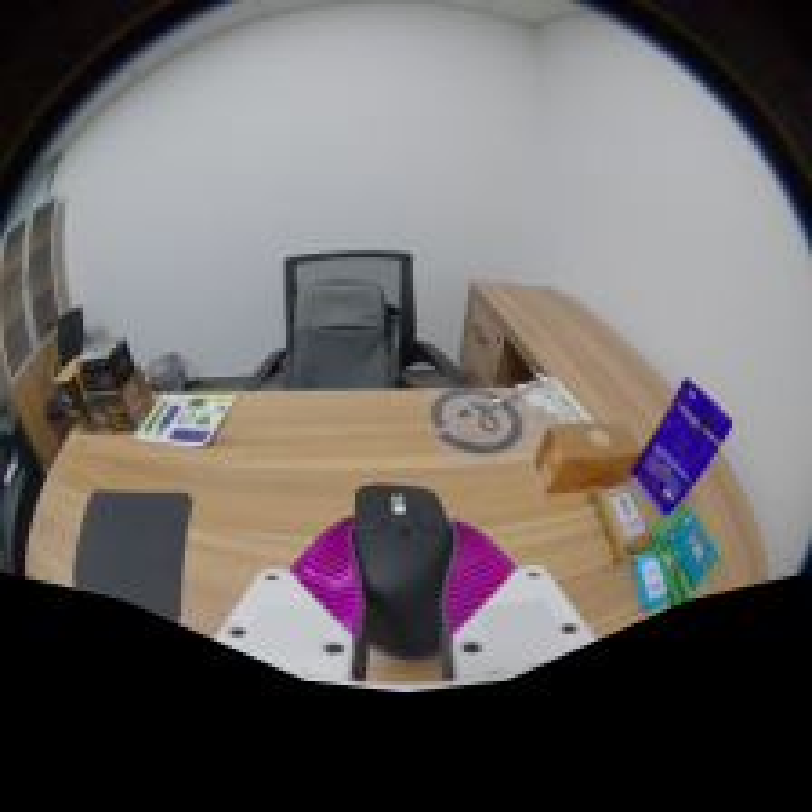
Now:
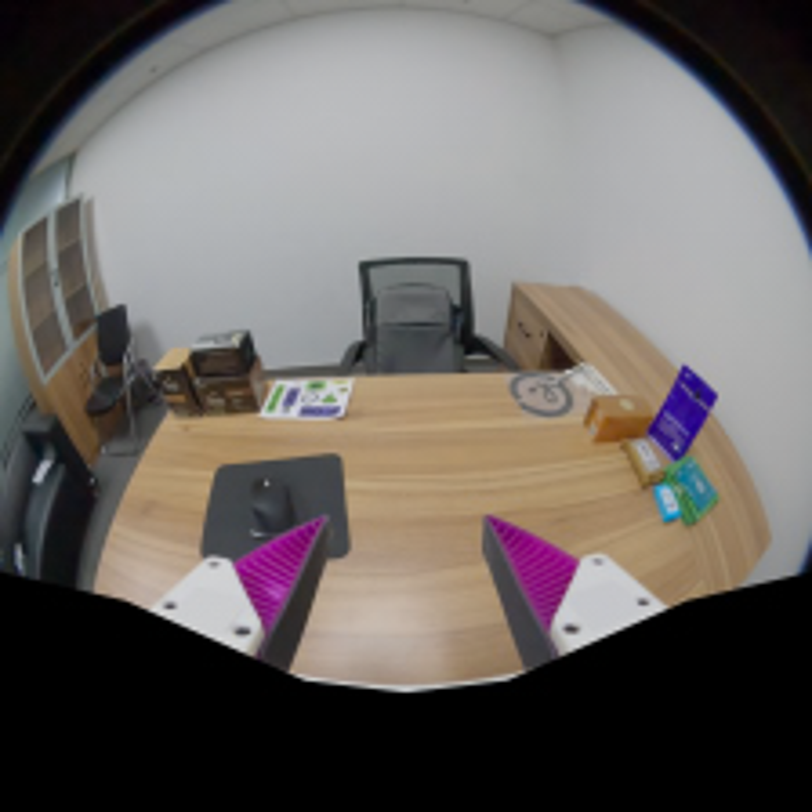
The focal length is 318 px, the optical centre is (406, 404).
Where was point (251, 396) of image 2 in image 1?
[127, 414]
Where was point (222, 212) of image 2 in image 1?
[172, 210]
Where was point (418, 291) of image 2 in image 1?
[345, 289]
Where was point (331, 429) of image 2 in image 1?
[193, 459]
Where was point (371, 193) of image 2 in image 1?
[319, 186]
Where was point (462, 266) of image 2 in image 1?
[404, 260]
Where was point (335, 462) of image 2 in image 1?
[185, 503]
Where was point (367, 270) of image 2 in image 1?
[294, 266]
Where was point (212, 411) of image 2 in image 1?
[100, 428]
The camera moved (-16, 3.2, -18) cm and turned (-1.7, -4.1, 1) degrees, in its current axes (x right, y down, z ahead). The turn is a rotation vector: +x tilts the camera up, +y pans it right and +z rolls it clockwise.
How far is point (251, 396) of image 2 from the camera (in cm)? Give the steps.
Same point in image 1: (127, 414)
Lens distortion: too large to triangulate
Depth ≈ 63.2 cm
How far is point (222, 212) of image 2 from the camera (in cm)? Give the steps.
Same point in image 1: (172, 210)
Lens distortion: too large to triangulate
Depth ≈ 131.5 cm
